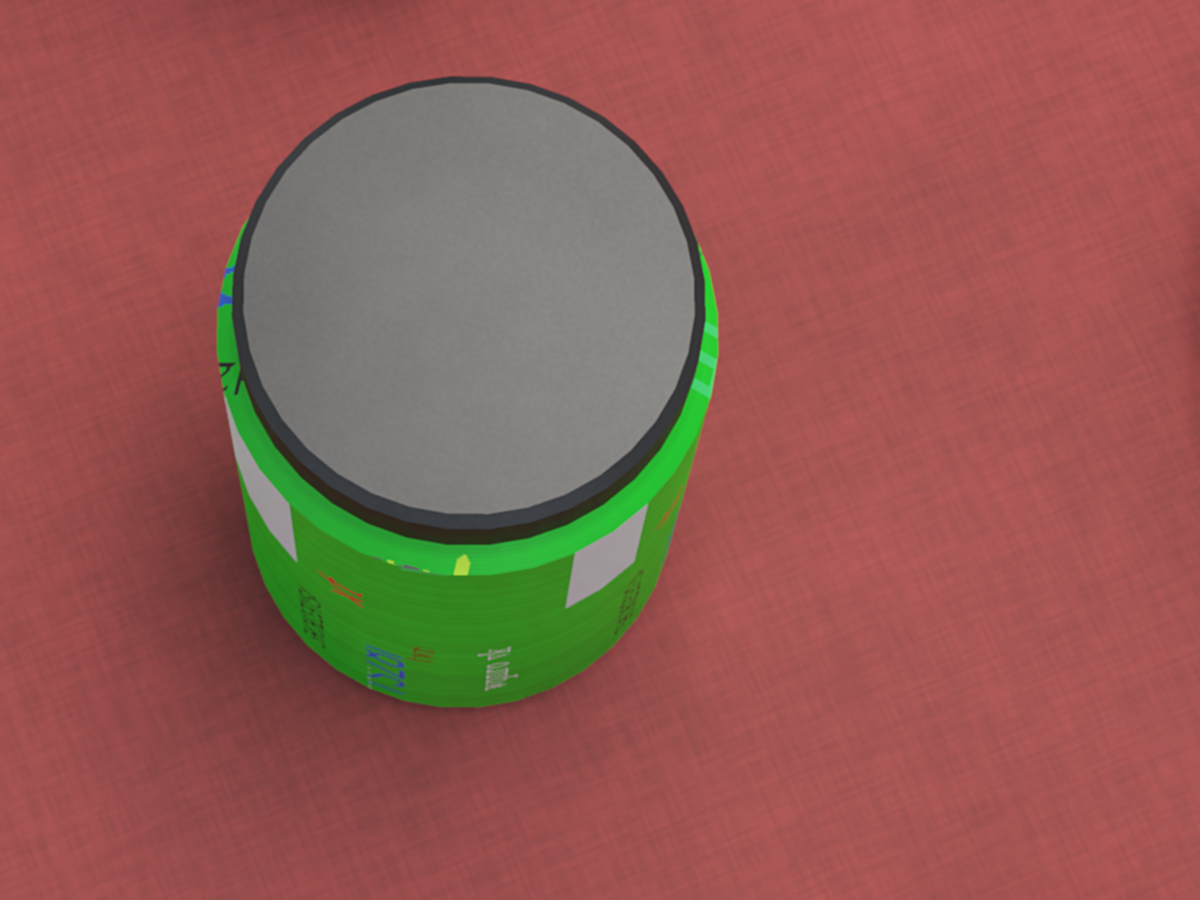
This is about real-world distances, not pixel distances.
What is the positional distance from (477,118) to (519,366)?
4.3 cm

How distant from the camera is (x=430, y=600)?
2.069ft

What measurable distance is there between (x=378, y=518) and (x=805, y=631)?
0.156 meters

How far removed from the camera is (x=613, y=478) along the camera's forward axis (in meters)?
0.597

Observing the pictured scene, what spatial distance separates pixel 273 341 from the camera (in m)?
0.599

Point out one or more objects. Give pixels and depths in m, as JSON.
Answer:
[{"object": "jar", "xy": [465, 386], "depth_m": 0.598}]

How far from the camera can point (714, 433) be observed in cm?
74.2

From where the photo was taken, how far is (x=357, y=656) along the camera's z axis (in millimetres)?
696

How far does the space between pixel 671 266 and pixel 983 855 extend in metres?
0.172

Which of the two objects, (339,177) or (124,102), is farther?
(124,102)

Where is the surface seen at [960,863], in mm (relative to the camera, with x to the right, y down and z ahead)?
(69, 80, 722)

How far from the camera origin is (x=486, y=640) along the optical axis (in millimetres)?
661

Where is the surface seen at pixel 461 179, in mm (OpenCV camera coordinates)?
(-22, -44, 607)

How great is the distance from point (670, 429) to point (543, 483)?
0.084ft

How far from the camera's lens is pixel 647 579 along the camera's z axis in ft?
2.279

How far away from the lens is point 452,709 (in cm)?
72.5

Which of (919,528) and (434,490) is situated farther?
(919,528)
